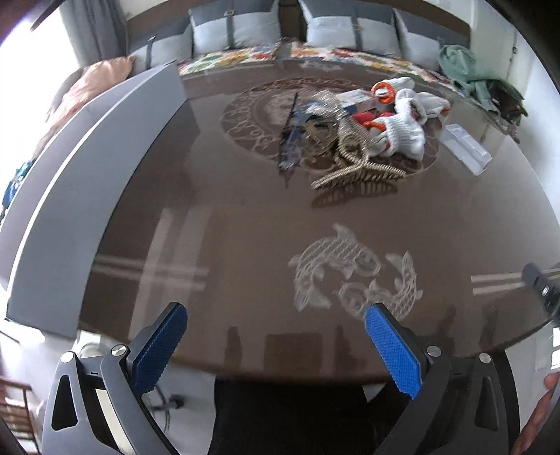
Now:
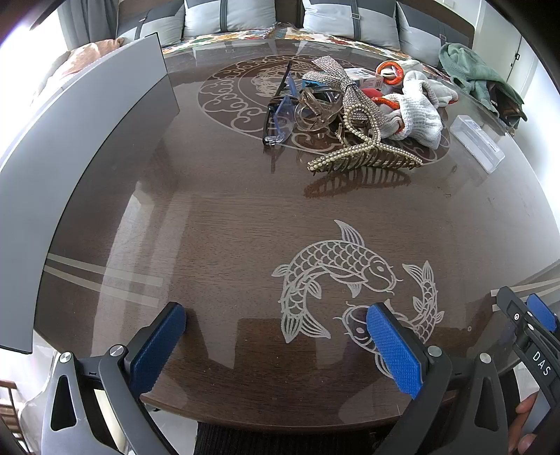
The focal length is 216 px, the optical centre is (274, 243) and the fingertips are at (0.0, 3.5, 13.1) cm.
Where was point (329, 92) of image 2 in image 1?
[328, 123]
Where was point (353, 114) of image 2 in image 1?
[346, 141]
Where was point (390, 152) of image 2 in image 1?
[376, 169]
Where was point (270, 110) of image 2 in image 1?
[282, 137]
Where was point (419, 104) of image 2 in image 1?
[404, 123]
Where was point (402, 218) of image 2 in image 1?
[388, 219]
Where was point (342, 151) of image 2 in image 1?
[338, 171]
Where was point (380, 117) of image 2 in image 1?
[370, 140]
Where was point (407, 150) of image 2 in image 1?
[394, 165]
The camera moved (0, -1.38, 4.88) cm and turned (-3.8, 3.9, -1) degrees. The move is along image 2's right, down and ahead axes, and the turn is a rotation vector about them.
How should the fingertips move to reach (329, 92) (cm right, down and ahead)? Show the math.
Same point in image 1: (328, 123)
Lens distortion: too large to triangulate
Depth by eye ≈ 14.8 cm
Right of the camera ≈ 4.8 cm
Down from the camera ≈ -13.0 cm
Offset = (right, down, depth) - fingertips = (4.8, -13.0, 14.8) - (0.0, 3.5, 13.1) = (4.8, -16.5, 1.7) cm
Between the fingers? no
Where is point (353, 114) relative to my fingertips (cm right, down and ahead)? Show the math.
Same point in image 1: (346, 141)
Lens distortion: too large to triangulate
Depth by eye ≈ 14.0 cm
Right of the camera ≈ 6.2 cm
Down from the camera ≈ -10.1 cm
Offset = (right, down, depth) - fingertips = (6.2, -10.1, 14.0) - (0.0, 3.5, 13.1) = (6.2, -13.6, 0.9) cm
Between the fingers? no
